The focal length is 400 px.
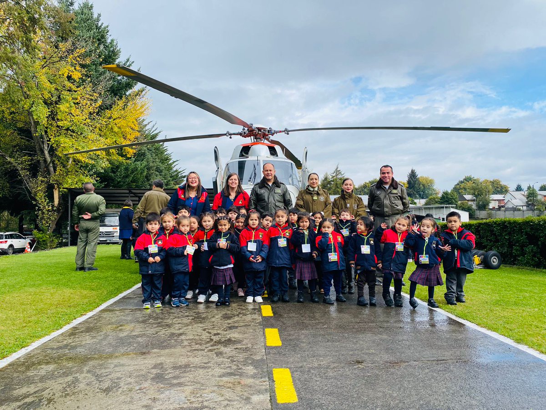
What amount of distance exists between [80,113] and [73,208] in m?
15.9

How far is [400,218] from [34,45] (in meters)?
13.2

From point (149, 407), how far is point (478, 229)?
1342 cm

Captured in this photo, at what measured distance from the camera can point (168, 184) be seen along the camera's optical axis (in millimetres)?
41375

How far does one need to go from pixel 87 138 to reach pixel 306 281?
64.9 ft

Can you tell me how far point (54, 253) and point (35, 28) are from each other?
793 centimetres

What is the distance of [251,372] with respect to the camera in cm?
355

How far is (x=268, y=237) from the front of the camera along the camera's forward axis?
686cm

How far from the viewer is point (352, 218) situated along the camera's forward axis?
7555 mm

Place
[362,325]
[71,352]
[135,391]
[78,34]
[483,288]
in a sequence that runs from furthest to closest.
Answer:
[78,34] → [483,288] → [362,325] → [71,352] → [135,391]

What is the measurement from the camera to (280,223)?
6.80 meters

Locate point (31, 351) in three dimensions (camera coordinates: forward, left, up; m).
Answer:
(4.19, 2.55, -1.54)

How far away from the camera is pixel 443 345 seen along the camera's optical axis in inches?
168

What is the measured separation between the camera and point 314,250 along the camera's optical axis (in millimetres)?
6645

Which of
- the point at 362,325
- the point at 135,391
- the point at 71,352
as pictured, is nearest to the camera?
the point at 135,391

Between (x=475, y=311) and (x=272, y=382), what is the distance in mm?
3855

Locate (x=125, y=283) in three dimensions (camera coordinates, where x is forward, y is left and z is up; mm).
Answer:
(8383, 3110, -1644)

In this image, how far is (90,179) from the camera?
80.7ft

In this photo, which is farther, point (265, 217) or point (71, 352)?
point (265, 217)

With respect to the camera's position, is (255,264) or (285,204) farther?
(285,204)

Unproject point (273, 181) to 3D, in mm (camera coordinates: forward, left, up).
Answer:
(7965, -14, 478)

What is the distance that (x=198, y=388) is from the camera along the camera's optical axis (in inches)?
127

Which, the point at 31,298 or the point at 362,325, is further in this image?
the point at 31,298
